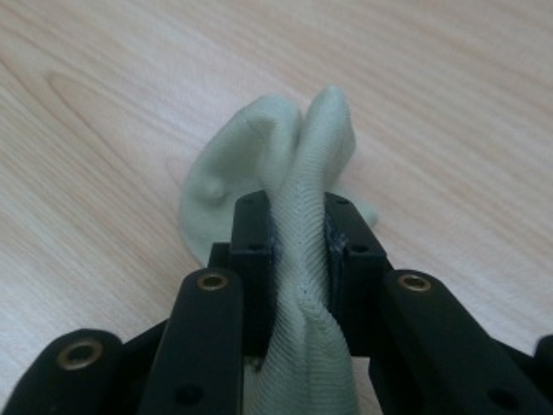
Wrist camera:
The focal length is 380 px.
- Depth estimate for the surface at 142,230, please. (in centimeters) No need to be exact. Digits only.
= 12
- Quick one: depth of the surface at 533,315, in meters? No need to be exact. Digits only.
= 0.13
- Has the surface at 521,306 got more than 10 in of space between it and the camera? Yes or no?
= no
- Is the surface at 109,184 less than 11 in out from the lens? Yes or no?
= yes
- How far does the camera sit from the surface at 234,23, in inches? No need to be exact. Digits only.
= 7
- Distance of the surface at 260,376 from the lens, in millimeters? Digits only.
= 79
